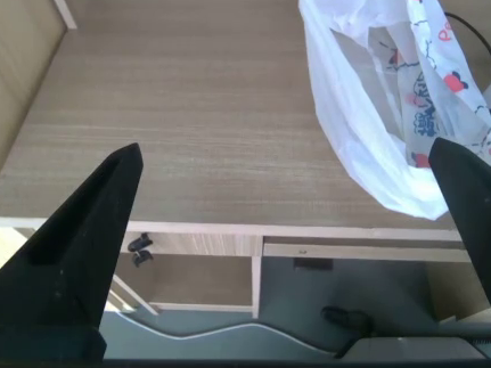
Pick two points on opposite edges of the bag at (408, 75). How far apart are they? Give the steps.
True span ≈ 19.6 cm
Edges: (318, 117), (461, 52)
Apparent span = sqrt((461 - 318)^2 + (117 - 52)^2) = 157 px
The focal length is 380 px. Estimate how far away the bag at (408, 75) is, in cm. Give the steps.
Distance = focal length * true span / apparent span = 380 * 19.6 / 157 = 47.4 cm
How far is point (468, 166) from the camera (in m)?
0.109
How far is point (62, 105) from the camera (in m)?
0.496
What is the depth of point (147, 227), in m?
0.411
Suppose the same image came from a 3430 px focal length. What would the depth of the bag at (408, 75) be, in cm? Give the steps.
Distance = focal length * true span / apparent span = 3430 * 19.6 / 157 = 428.2 cm
